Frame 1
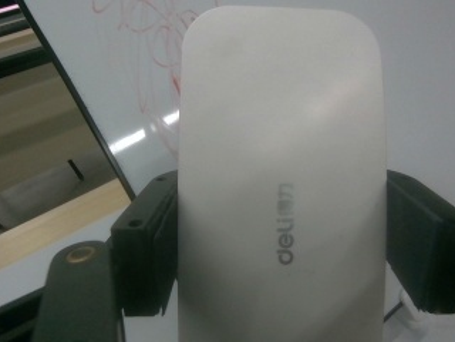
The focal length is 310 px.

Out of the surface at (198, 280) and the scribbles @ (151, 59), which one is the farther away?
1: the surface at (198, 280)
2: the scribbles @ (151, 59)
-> 2
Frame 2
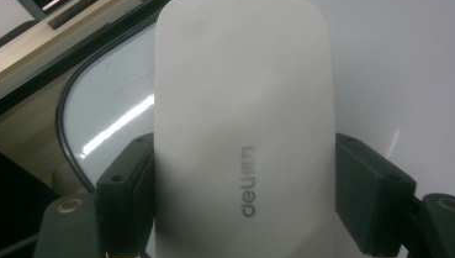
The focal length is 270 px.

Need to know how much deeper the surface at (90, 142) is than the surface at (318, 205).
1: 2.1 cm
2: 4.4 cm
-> 1
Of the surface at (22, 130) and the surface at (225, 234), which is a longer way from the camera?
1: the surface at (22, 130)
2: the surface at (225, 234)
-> 1
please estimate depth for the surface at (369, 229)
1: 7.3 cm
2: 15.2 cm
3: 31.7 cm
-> 1
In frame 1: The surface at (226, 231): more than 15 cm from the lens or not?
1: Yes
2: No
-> 2
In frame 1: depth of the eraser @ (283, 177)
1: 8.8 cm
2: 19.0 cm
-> 1
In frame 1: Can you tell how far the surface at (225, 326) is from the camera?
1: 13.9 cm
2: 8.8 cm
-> 2
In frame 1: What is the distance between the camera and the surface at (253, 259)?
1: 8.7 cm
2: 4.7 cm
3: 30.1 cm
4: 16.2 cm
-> 1
